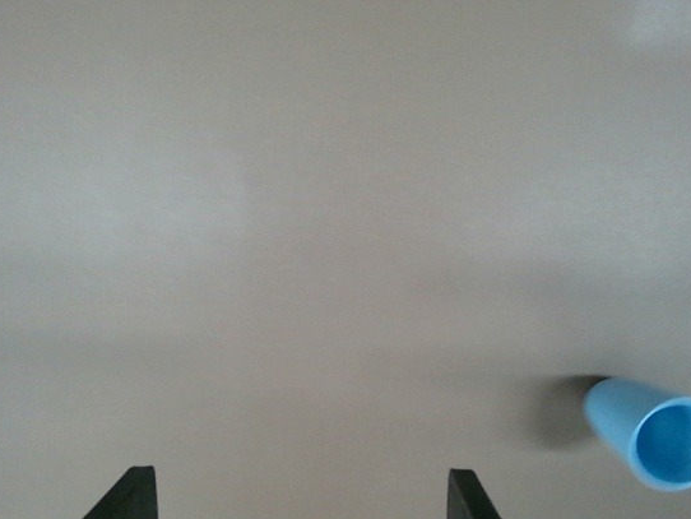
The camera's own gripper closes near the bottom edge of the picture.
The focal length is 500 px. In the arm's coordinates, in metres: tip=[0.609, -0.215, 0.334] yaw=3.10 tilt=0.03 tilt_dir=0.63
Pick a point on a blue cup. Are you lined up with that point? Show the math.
Blue cup: at (669, 436)
Spot straight below the gripper: (329, 338)
Error right in the image ≈ 0.316 m
Error up in the image ≈ -0.089 m
Image right, in the arm's axes = (cos(yaw), sin(yaw)) = (cos(3.10), sin(3.10)) = (-0.999, 0.042)
Image up, in the arm's axes = (-sin(yaw), cos(yaw)) = (-0.042, -0.999)
Move = error right * image right + error up * image up = 0.316 * (-0.999, 0.042) + (-0.089) * (-0.042, -0.999) = (-0.312, 0.102) m
New position = tip + move = (0.609, -0.215) + (-0.312, 0.102) = (0.297, -0.113) m
Length of the move = sqrt((-0.312)^2 + 0.102^2) = 0.328 m
Lined up (within 0.02 m)? 0.328 >= 0.02, so no
